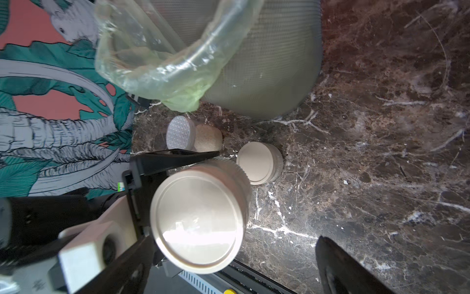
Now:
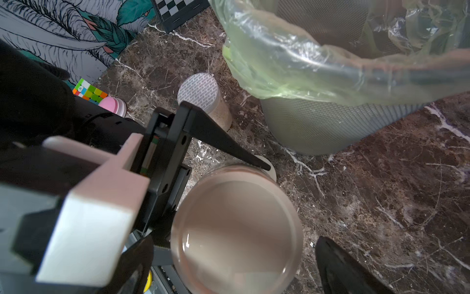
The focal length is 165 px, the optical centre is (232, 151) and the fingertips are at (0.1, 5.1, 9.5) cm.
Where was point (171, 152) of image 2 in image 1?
[144, 194]
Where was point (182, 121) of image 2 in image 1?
[136, 170]
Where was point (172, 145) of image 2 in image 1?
[141, 189]
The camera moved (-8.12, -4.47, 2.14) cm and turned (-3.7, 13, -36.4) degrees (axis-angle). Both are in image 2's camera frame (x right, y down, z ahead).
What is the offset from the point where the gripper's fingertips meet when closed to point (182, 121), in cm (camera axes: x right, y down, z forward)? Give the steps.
Match in image 1: (136, 170)
Lens distortion: small
With the camera's turn undone = (136, 170) rotated by (3.7, -13, 36.4) degrees = (92, 77)
Disparity in x = 92 - 182 = -90 px
Pixels from centre = 92 - 232 = -140 px
Depth = (focal length * move right - pixels from centre * move ahead) / disparity = (165 * (-8.12) - (-140) * 2.14) / (-90) = (-1339.8 - (-299.6)) / (-90) = -1040.2 / (-90) = 11.6 cm
Right of the camera = (x - centre x) * depth / focal length = (182 - 232) * 11.6 / 165 = -3.5 cm
Down from the camera = (y - centre y) * depth / focal length = (121 - 151) * 11.6 / 165 = -2.1 cm
Offset = (right, down, depth) - fingertips = (-3.5, -2.1, 11.6) - (0.1, 5.1, 9.5) = (-3.6, -7.2, 2.1) cm
Between the fingers? no
